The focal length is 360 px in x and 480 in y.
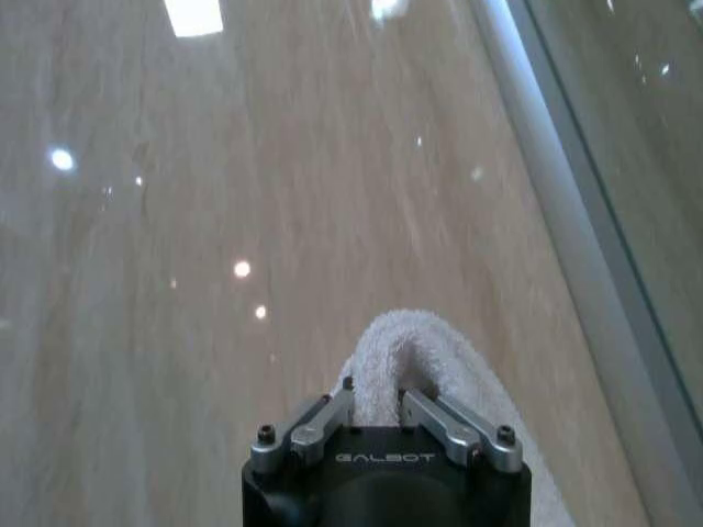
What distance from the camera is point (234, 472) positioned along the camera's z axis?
0.248 meters
